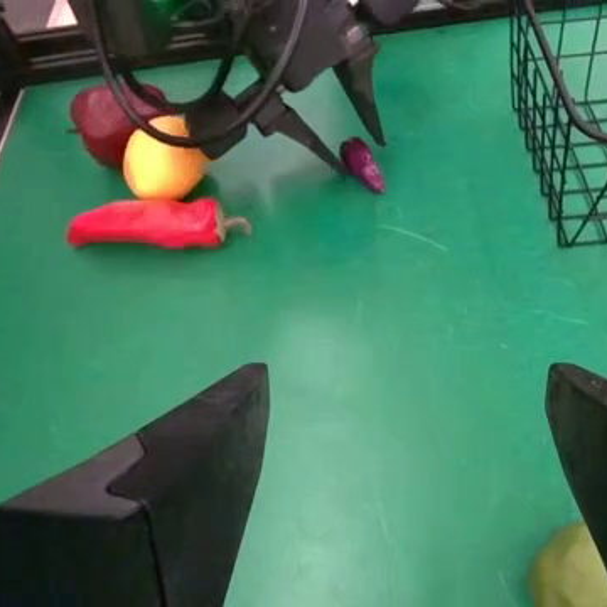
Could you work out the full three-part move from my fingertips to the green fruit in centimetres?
7.6 cm right, 14.2 cm down, 8.6 cm forward
